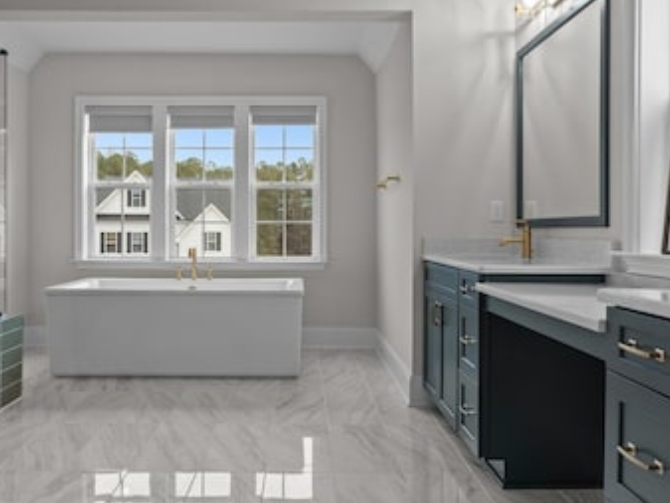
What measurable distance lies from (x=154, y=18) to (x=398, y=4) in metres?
1.51

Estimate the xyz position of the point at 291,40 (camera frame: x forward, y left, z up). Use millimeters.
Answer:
(5701, 368, 1738)

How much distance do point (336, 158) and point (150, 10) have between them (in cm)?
242

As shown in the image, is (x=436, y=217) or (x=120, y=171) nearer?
(x=436, y=217)

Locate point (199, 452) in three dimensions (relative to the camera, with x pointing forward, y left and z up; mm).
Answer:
(3292, 640, -940)

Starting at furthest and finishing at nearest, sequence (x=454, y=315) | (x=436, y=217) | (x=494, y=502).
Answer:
1. (x=436, y=217)
2. (x=454, y=315)
3. (x=494, y=502)

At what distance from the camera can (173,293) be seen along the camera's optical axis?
4.77m

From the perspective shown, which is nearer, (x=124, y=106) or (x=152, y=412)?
(x=152, y=412)

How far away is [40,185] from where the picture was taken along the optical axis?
19.7 feet

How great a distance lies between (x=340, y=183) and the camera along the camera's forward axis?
618 centimetres

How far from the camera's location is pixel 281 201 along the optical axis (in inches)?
248

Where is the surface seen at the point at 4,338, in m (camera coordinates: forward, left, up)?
(3.98, 1.92, -0.51)

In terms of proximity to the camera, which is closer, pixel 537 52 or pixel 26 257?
pixel 537 52

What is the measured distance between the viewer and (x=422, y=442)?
3.54 meters

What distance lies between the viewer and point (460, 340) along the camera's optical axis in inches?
131

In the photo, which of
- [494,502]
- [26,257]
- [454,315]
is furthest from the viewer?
[26,257]

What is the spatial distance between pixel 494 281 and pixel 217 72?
3910 millimetres

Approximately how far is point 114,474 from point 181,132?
3.83 m

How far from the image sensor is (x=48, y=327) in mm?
4738

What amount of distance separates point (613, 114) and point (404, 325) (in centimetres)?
211

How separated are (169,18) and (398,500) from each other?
3.12 meters

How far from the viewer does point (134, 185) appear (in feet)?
20.3

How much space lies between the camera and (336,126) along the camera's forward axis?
20.2 ft
